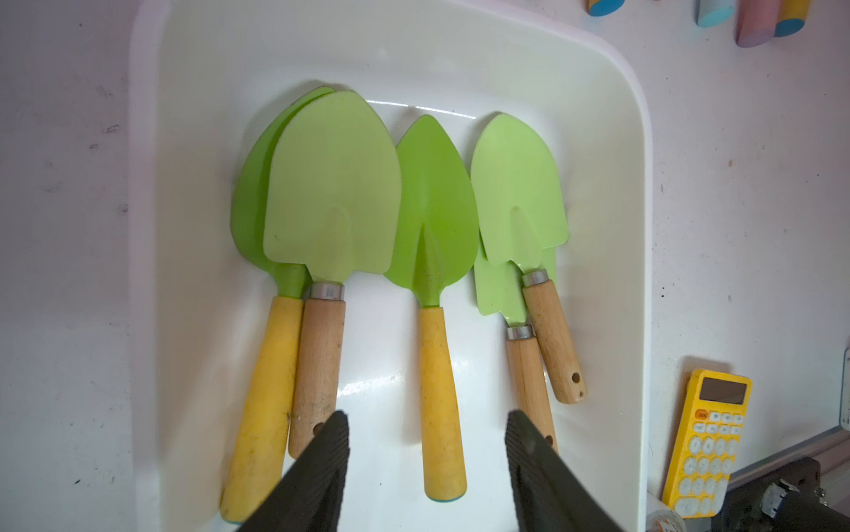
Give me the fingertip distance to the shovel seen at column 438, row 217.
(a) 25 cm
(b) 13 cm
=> (b) 13 cm
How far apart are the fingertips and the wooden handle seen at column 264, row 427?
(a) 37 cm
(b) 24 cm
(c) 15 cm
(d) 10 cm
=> (d) 10 cm
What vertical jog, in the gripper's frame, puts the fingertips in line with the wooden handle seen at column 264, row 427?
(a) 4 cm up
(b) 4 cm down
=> (b) 4 cm down
